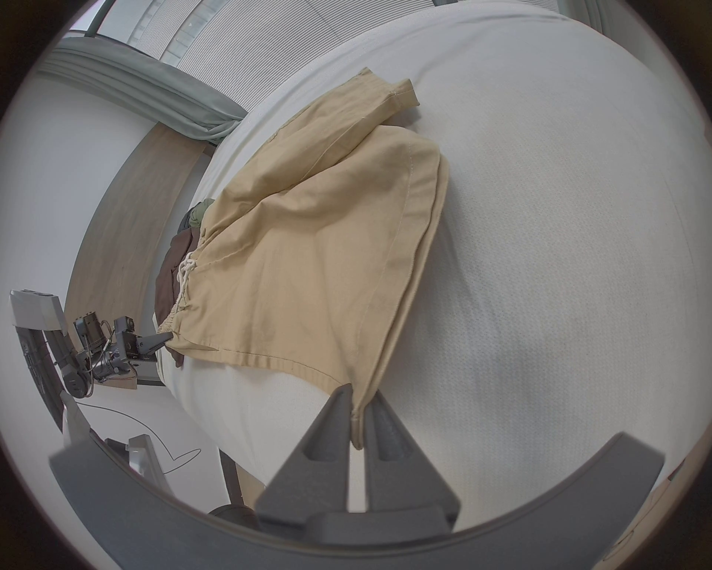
farther from camera (the spot at (355, 296) vs the spot at (449, 392)) = The spot at (355, 296)
farther of the spot at (431, 431) and the spot at (269, 425) = The spot at (269, 425)
direct distance the spot at (327, 360)–the spot at (395, 379) = 0.05 m
more remote of the spot at (327, 360) and the spot at (483, 250) = The spot at (327, 360)
